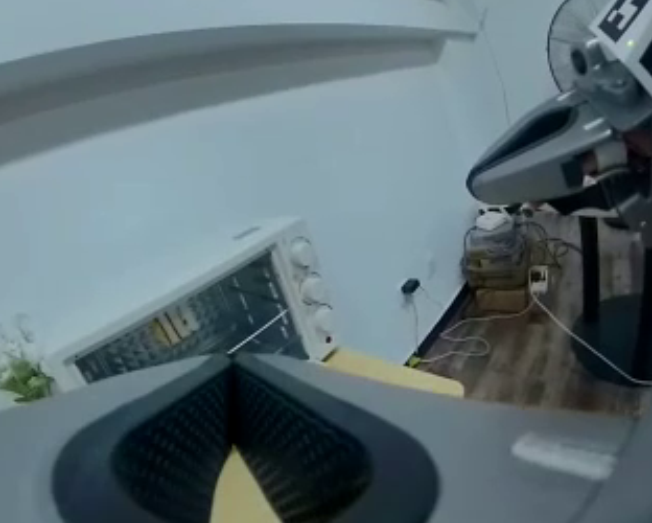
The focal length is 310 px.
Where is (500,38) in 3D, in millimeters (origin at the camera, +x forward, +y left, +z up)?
(1992, -1406, 1534)

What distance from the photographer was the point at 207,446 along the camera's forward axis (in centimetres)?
9.7

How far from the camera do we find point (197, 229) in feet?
2.511

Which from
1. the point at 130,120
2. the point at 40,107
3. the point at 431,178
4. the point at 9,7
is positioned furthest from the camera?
the point at 431,178

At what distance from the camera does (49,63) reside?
38.4 centimetres

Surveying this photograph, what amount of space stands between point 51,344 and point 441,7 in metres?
2.378

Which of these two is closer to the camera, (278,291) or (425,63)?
(278,291)

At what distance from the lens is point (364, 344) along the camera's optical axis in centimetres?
128.2

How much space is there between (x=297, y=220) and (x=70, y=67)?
23.71 inches

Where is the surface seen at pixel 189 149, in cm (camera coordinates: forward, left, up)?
(73.1, 34.8, 29.1)

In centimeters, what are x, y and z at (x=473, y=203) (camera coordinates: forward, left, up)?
(202.6, -94.5, 33.5)

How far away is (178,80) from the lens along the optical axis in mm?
691

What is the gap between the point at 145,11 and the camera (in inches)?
18.62

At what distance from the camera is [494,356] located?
1.447 metres

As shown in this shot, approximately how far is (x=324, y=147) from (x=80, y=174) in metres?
0.799

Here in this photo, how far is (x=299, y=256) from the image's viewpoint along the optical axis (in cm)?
49.6

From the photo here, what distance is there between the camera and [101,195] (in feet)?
1.915

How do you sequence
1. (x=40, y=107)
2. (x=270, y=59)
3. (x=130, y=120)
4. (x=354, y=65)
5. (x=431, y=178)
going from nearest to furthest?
(x=40, y=107), (x=130, y=120), (x=270, y=59), (x=354, y=65), (x=431, y=178)

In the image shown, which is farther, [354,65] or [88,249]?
[354,65]

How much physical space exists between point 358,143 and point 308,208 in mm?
386

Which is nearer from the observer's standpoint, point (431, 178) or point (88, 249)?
point (88, 249)

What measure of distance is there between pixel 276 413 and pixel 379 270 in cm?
124.7

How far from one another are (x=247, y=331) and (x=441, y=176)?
1.424 m
